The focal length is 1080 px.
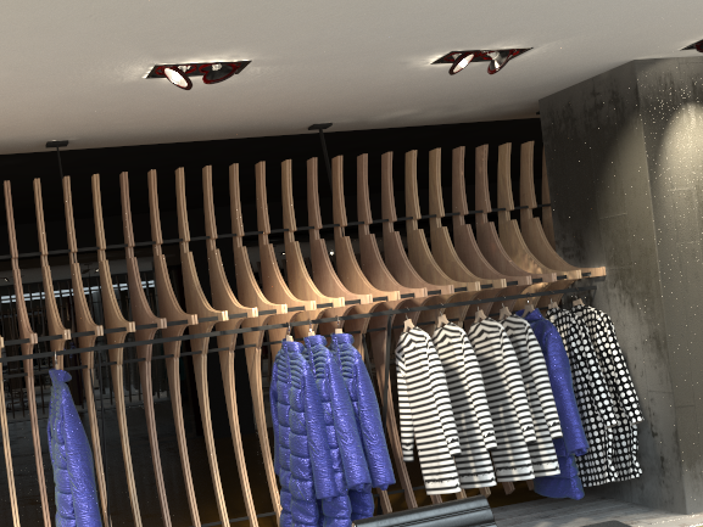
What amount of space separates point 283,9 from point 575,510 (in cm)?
406

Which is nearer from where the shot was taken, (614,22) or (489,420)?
(614,22)

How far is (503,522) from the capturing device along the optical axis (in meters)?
6.93

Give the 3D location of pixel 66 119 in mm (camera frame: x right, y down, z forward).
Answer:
(-1670, -843, 6274)

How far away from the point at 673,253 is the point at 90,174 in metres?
5.10

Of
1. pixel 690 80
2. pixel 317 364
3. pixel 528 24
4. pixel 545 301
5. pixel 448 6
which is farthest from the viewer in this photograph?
pixel 545 301

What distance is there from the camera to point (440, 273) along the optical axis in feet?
24.0

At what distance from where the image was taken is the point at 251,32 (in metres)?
4.87

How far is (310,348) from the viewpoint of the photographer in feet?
21.3

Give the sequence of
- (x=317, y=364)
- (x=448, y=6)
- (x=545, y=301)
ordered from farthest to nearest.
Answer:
1. (x=545, y=301)
2. (x=317, y=364)
3. (x=448, y=6)

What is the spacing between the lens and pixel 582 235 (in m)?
7.40

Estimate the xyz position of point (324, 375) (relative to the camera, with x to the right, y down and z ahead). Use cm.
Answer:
(-16, 65, 629)

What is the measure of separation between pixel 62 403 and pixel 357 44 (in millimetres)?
2446

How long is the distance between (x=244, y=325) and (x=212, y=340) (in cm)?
644

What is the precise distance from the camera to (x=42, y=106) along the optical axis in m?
5.82

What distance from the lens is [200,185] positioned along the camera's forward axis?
36.9 ft

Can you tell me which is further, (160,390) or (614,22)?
(160,390)

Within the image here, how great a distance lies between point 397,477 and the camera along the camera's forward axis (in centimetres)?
914

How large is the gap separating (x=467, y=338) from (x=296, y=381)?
1.08 m

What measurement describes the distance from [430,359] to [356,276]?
0.99 m

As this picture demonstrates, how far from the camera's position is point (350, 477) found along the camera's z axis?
20.1 ft

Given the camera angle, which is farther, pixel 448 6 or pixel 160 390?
pixel 160 390

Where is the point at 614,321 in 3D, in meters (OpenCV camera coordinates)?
(1.71, 0.38, 7.15)
